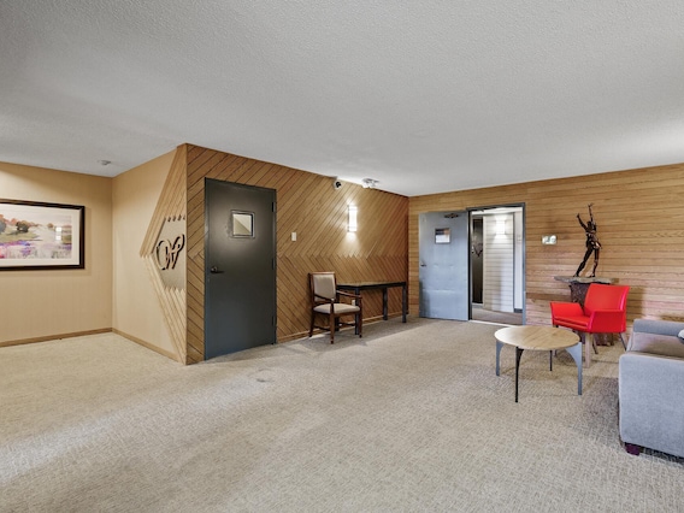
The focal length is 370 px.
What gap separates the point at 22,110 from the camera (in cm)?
321

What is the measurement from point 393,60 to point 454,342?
3.93 m

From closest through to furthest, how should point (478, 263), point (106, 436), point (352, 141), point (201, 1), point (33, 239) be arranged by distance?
point (201, 1) → point (106, 436) → point (352, 141) → point (33, 239) → point (478, 263)

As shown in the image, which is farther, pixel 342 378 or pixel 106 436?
pixel 342 378

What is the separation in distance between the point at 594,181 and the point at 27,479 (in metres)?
7.08

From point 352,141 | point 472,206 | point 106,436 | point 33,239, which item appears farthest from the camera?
point 472,206

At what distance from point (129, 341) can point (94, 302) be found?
3.49 feet

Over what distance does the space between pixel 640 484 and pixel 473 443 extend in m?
0.86

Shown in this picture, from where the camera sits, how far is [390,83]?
2709 mm

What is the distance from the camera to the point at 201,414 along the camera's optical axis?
2.87 m

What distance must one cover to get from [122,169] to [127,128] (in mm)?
1996

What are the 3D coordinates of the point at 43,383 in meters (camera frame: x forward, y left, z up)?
(3.54, 2.87, -1.22)

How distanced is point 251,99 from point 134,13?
3.67 feet

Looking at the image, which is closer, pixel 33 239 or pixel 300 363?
pixel 300 363

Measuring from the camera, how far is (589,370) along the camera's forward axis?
12.9ft

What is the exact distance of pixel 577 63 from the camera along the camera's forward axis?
2423 mm

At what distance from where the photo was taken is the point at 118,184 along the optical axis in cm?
568

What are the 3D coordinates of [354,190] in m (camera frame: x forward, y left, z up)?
(6.46, -0.22, 1.16)

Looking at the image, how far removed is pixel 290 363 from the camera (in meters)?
4.20

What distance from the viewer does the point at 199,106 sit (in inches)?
123

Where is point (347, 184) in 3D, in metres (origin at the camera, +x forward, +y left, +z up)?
(6.31, -0.09, 1.23)

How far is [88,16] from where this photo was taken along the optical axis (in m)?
1.94

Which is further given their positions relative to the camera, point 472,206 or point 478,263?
point 478,263
